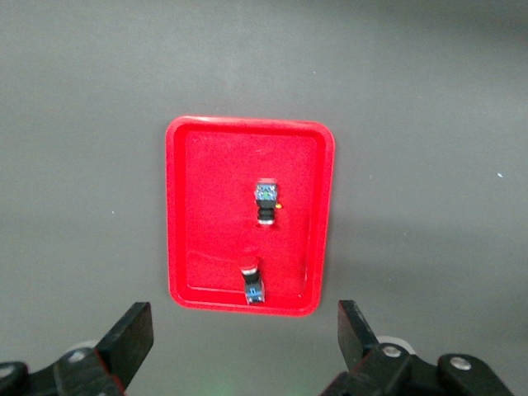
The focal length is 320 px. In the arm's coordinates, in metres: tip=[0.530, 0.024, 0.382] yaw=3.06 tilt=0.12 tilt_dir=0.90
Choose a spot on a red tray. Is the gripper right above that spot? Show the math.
Red tray: at (219, 157)
Where the gripper would land: (275, 197)
Gap right in the picture ≈ -0.094 m
Gap up in the picture ≈ 0.066 m
Picture right, in the arm's axes = (cos(yaw), sin(yaw)) = (cos(3.06), sin(3.06)) = (-0.997, 0.082)
Picture up, in the arm's axes = (-sin(yaw), cos(yaw)) = (-0.082, -0.997)
Move = gap right * picture right + gap up * picture up = -0.094 * (-0.997, 0.082) + 0.066 * (-0.082, -0.997) = (0.088, -0.074) m
Target = tip + move = (0.530, 0.024) + (0.088, -0.074) = (0.618, -0.050) m
Length of the move = sqrt(0.088^2 + (-0.074)^2) = 0.115 m
Lined up (within 0.02 m)? 0.115 >= 0.02, so no
